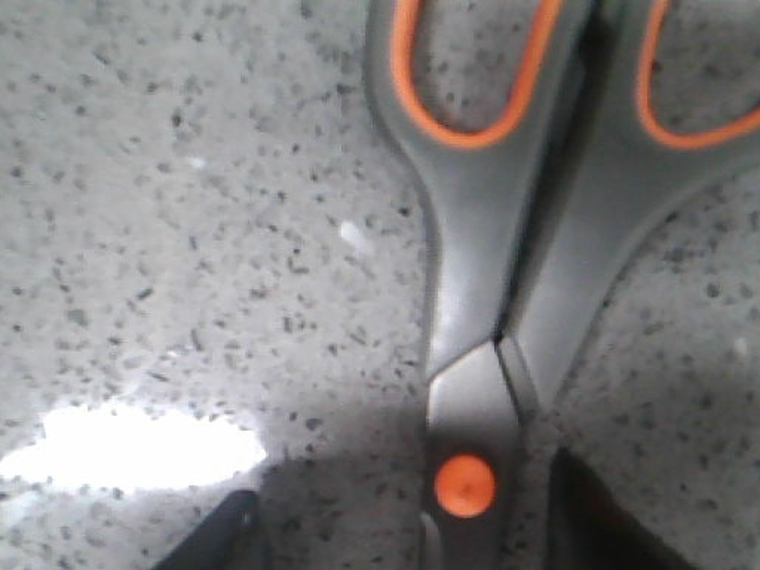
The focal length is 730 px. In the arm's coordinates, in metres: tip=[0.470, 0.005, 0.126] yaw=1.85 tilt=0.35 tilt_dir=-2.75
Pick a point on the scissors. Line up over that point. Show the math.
Scissors: at (518, 282)
Spot straight below the gripper: (418, 524)
Error right in the picture ≈ 0.017 m
Error up in the picture ≈ 0.041 m
Picture right, in the arm's axes = (cos(yaw), sin(yaw)) = (cos(1.85), sin(1.85)) = (-0.276, 0.961)
Picture up, in the arm's axes = (-sin(yaw), cos(yaw)) = (-0.961, -0.276)
Move = error right × picture right + error up × picture up = 0.017 × (-0.276, 0.961) + 0.041 × (-0.961, -0.276) = (-0.044, 0.005) m
Target = tip + move = (0.470, 0.005) + (-0.044, 0.005) = (0.426, 0.010) m
Distance to move = √((-0.044)² + 0.005²) = 0.044 m
Lined up before the move (within 0.02 m)? 0.044 ≥ 0.02, so no
